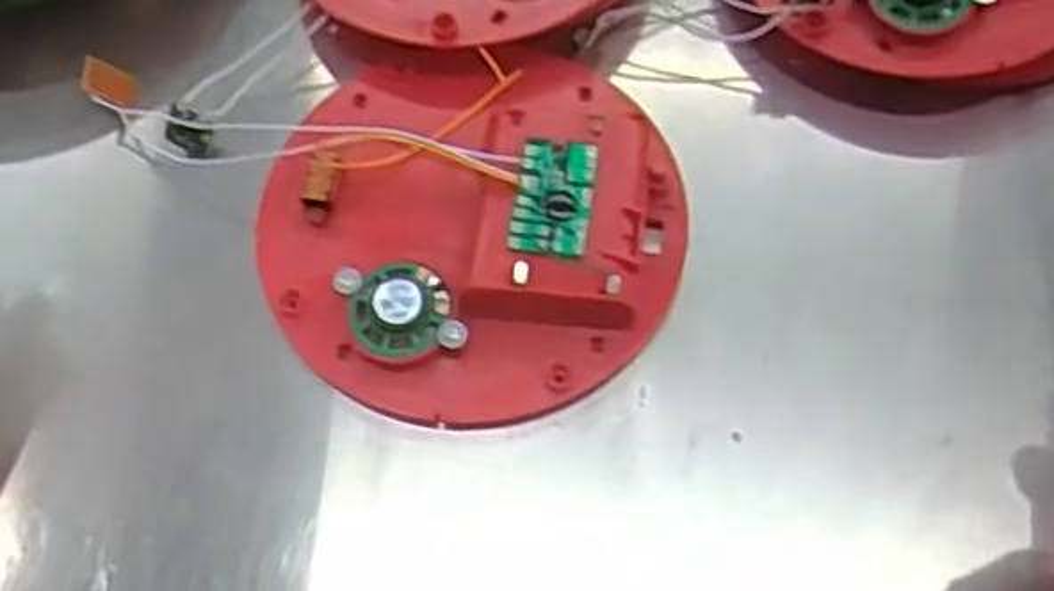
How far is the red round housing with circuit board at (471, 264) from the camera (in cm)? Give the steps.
Edges: (254, 238), (689, 238)
Real span ≈ 12.5 cm
Span in the image = 689 − 254 = 435 px
Focal length ≈ 1080 px
Distance = focal length × real span ÷ span in the image = 1080 × 12.5 ÷ 435 = 31.0 cm
